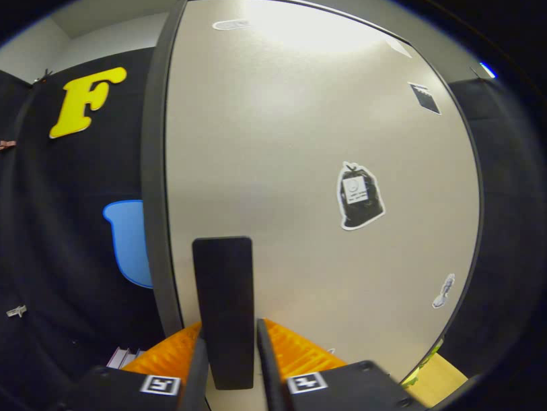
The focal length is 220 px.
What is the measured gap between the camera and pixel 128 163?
0.503m

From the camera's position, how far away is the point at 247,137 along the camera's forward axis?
0.123 metres

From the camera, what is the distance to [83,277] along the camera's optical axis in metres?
0.429

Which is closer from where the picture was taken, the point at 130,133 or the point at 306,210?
the point at 306,210

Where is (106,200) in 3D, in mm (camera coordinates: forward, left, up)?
(483, 454, 29)

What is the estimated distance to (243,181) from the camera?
0.124 m

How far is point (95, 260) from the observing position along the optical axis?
457 mm

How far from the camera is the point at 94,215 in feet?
1.535

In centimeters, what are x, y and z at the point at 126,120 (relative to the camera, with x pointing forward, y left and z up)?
(49.1, 40.5, 29.9)

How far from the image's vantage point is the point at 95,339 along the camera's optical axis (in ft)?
1.338

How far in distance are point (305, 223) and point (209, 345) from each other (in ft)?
0.323

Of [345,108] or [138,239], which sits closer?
[345,108]

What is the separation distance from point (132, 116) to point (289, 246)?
0.637 metres

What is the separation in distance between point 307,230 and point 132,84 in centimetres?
72.6

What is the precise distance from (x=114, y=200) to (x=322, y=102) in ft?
1.942

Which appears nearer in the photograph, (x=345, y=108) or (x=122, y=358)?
(x=345, y=108)

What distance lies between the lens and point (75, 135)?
0.425 m
